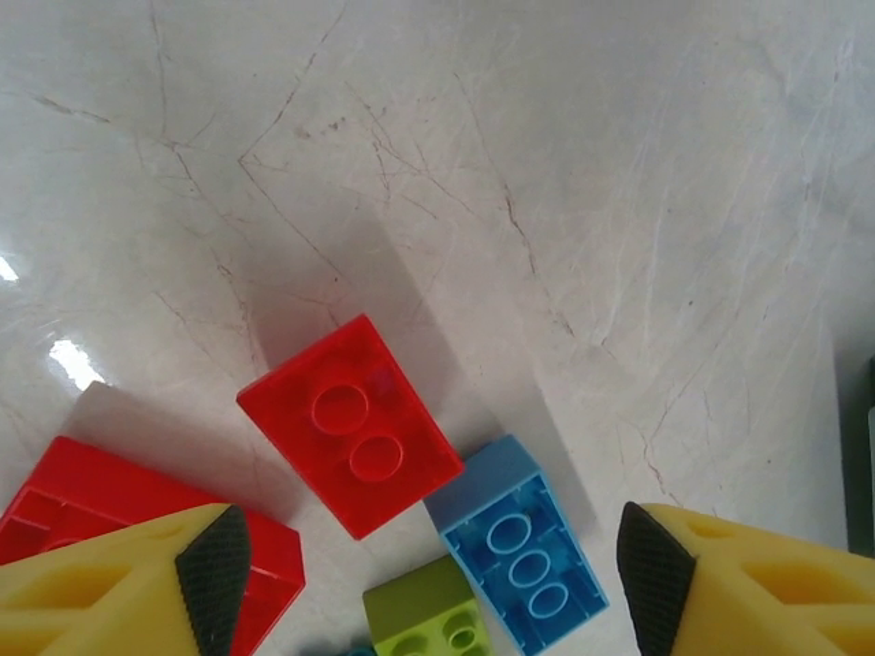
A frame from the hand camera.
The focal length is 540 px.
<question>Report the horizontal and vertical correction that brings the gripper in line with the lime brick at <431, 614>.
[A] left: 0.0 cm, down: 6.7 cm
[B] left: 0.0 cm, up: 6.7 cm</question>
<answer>A</answer>
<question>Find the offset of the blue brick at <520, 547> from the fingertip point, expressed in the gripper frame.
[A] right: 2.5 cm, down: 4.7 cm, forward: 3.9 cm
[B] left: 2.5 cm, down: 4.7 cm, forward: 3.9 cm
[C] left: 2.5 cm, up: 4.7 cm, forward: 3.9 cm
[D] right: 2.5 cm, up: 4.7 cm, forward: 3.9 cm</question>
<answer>A</answer>
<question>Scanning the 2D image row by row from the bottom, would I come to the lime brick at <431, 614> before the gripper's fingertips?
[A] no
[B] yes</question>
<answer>B</answer>
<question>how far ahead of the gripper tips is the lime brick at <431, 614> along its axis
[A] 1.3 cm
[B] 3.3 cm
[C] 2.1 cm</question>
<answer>B</answer>
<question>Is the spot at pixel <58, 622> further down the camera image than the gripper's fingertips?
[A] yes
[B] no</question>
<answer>A</answer>
